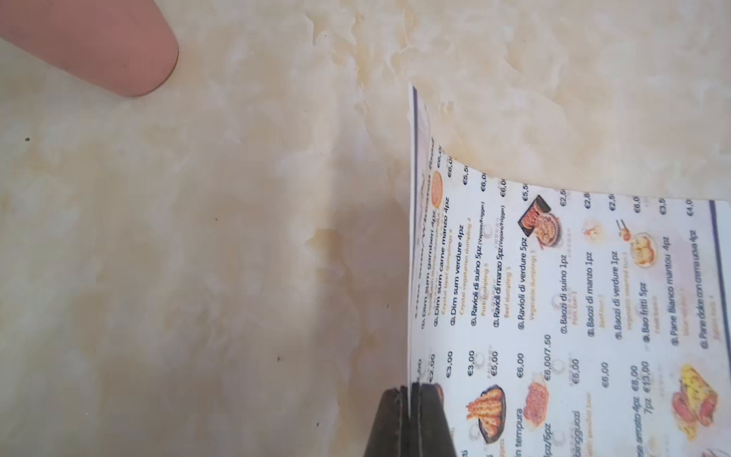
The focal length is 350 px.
Question: How far from the camera would you say the spot at (26,110) is?
Answer: approx. 10.3 inches

Question: How far does the camera sit from the spot at (600,303)?
Answer: approx. 6.1 inches

Question: Along the viewing direction, how far away is the spot at (60,127)?
Answer: approx. 9.9 inches

Question: Any idea how far the spot at (600,303) is from the spot at (26,110)?
Answer: approx. 14.5 inches

Question: Please report the distance between the lens and the spot at (481,344).
Answer: approx. 6.3 inches

Question: What's the z-distance of the spot at (249,346) from the camera?
Answer: approx. 7.4 inches

Question: Estimate, in the real 3D scene, the distance from the spot at (249,346) to the spot at (343,320).
Answer: approx. 1.9 inches

Question: Please report the distance between the lens and the spot at (343,320).
Answer: approx. 7.1 inches

